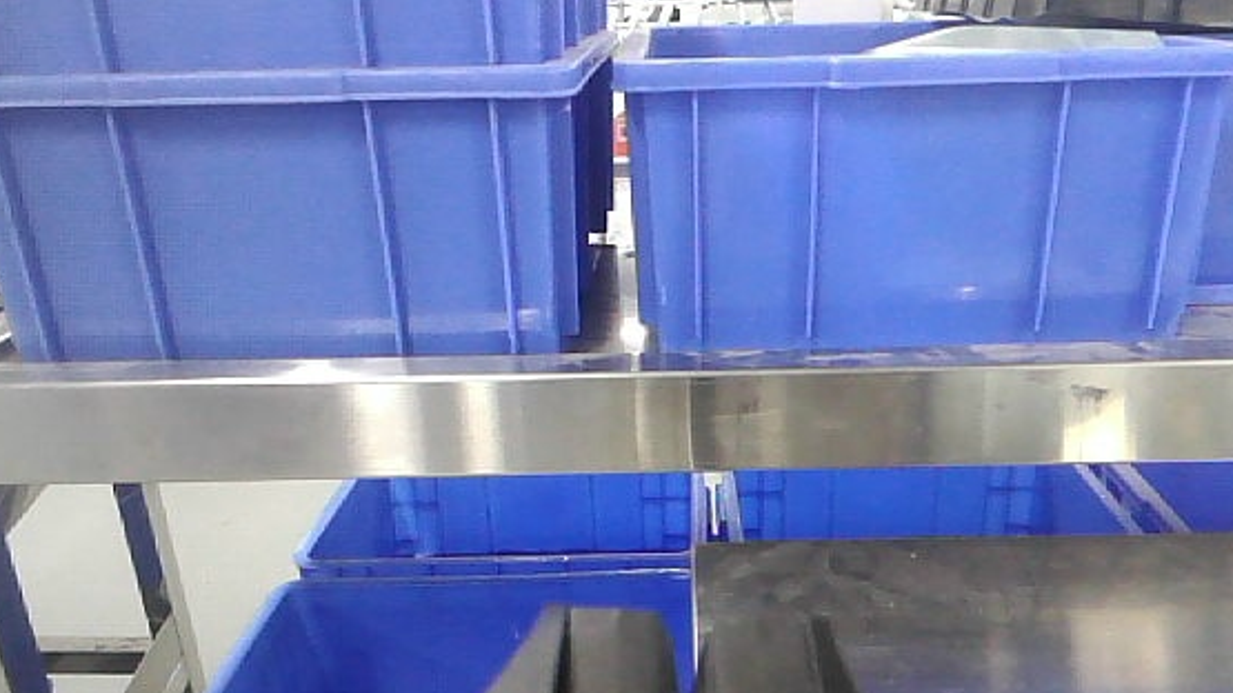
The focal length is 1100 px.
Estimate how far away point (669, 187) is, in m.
0.622
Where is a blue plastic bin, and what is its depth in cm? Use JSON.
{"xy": [840, 196], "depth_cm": 62.3}
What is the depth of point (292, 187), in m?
0.609
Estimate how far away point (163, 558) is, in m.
1.391
